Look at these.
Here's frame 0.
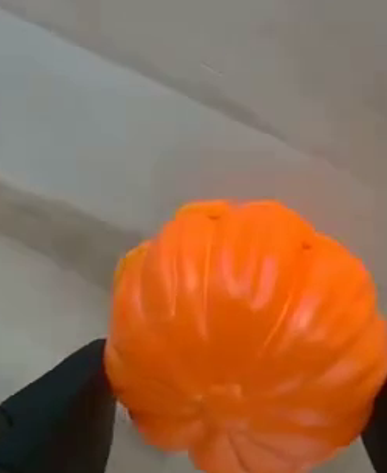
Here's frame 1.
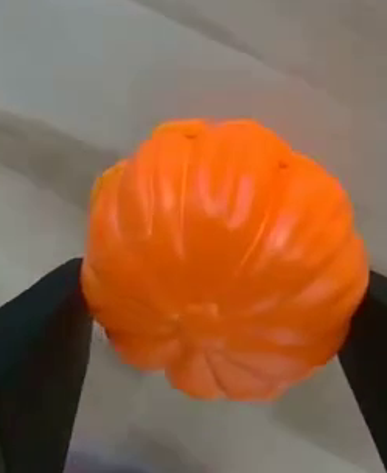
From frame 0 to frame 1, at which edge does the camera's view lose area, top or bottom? Top
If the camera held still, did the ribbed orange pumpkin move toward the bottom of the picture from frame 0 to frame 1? No
